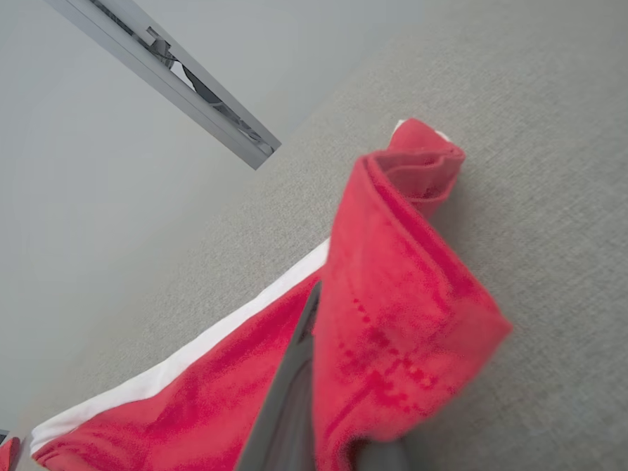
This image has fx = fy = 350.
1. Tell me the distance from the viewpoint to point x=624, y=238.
approx. 9.6 centimeters
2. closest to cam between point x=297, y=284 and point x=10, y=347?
point x=297, y=284
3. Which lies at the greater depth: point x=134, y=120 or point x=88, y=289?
point x=88, y=289
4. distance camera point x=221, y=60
approx. 53.8 centimeters
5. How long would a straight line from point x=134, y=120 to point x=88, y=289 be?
approx. 37.1 centimeters
